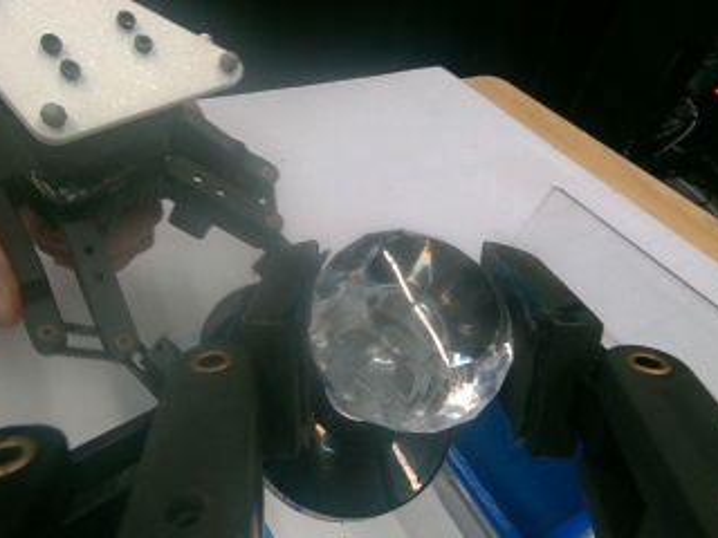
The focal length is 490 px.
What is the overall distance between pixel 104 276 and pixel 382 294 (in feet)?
0.378

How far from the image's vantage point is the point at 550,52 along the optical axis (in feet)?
4.457

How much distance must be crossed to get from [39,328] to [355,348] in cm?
11.7

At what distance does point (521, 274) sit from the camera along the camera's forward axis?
9.1 cm

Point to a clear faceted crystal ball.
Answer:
(407,330)

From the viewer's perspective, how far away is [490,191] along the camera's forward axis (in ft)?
1.394

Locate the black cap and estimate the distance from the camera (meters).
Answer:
(357, 476), 0.105 meters

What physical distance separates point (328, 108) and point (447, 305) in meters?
0.442

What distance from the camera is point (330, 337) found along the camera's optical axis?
3.51 inches

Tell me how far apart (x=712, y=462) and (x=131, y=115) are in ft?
0.453

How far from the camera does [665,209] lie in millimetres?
466

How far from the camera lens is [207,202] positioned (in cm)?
19.5

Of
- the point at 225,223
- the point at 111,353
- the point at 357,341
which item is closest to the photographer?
the point at 357,341

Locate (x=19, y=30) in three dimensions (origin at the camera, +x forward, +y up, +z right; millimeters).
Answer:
(122, 60, -85)

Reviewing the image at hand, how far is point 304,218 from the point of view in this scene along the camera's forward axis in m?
0.370

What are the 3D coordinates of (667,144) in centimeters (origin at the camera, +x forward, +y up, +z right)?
(168.8, 43.5, 107.8)

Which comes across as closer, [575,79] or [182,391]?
[182,391]

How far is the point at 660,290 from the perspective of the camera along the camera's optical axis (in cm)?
23.6

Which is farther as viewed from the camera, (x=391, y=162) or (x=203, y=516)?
(x=391, y=162)
